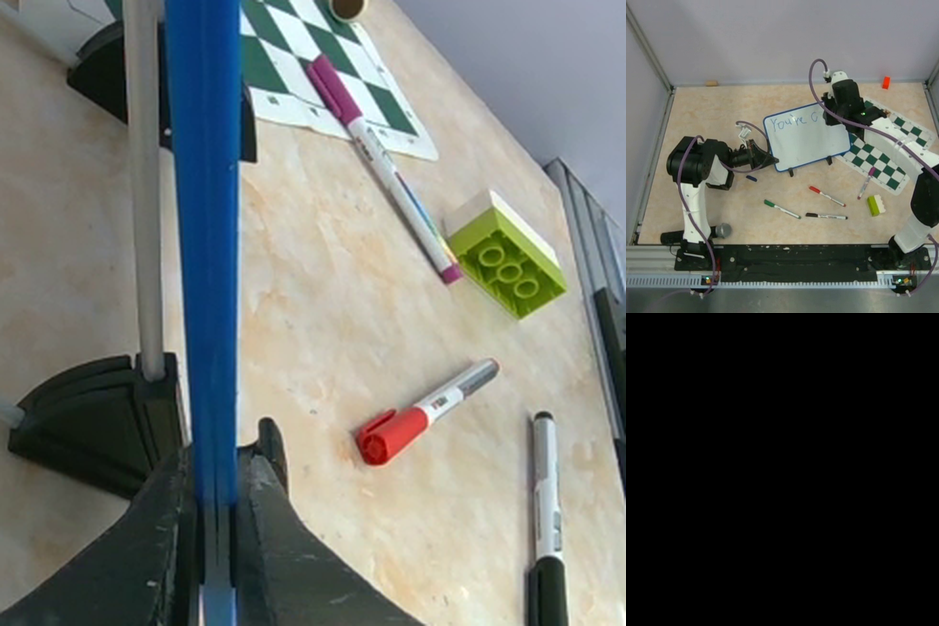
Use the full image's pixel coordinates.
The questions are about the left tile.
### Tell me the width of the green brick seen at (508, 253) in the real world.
Approximately 4.1 centimeters

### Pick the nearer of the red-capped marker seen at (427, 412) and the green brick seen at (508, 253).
The red-capped marker

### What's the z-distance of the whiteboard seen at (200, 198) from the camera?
Approximately 7.8 centimeters

